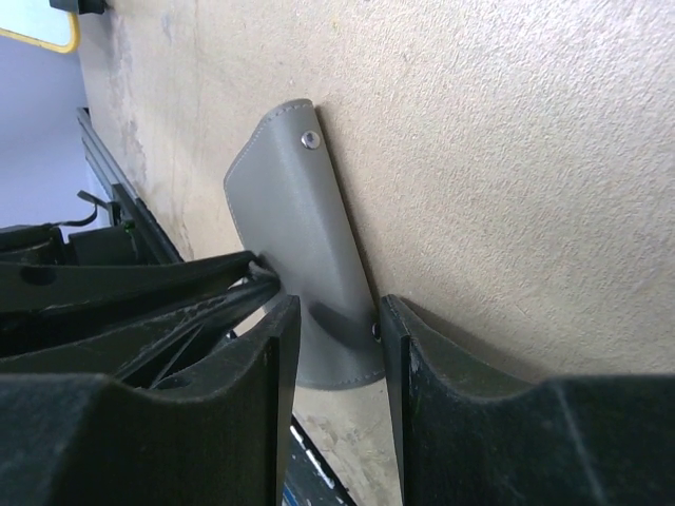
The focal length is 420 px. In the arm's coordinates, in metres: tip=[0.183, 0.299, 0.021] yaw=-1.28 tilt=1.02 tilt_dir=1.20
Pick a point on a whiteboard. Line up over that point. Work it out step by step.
Whiteboard: at (32, 21)
Going straight down, the gripper lands at: (344, 301)
Error right in the picture ≈ -0.379 m
Error up in the picture ≈ 0.143 m
Picture right, in the arm's axes = (cos(yaw), sin(yaw)) = (cos(-1.28), sin(-1.28)) = (0.287, -0.958)
Picture up, in the arm's axes = (-sin(yaw), cos(yaw)) = (0.958, 0.287)
Move = error right × picture right + error up × picture up = -0.379 × (0.287, -0.958) + 0.143 × (0.958, 0.287) = (0.028, 0.404) m
Goal = tip + move = (0.183, 0.299) + (0.028, 0.404) = (0.211, 0.703) m
Distance to move = √(0.028² + 0.404²) = 0.405 m
Lined up already (within 0.02 m)? 0.405 ≥ 0.02, so no
